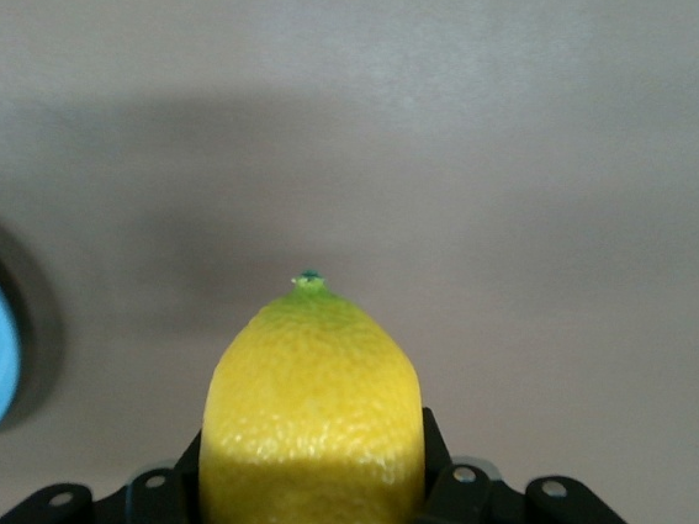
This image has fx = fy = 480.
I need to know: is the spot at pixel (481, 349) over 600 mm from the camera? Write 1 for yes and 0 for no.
0

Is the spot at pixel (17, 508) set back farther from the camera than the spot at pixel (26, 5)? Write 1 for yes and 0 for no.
0

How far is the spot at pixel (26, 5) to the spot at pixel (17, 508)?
280 mm

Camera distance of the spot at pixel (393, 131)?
300 mm

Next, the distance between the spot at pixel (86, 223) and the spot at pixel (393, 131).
207 mm

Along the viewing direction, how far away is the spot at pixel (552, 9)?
280 mm

